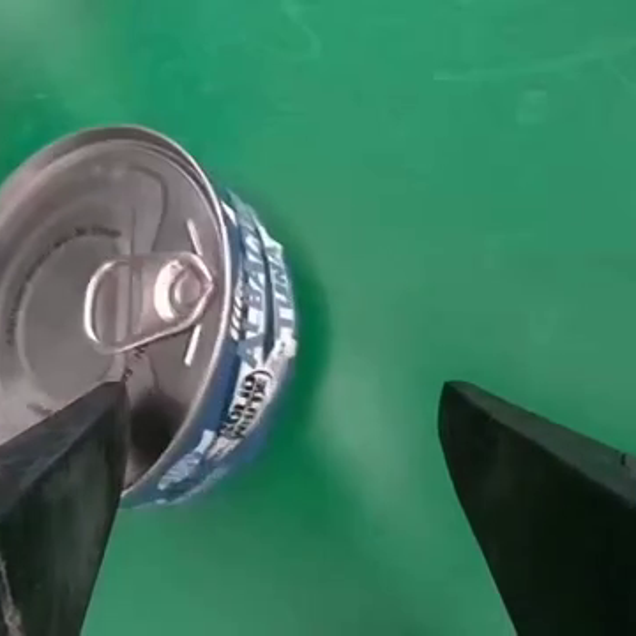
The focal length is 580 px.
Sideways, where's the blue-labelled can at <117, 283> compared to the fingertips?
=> From here, 39 millimetres left.
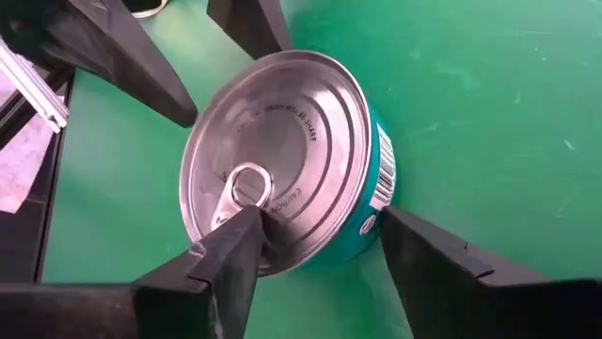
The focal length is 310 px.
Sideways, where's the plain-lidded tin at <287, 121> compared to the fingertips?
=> From here, 15 millimetres left.
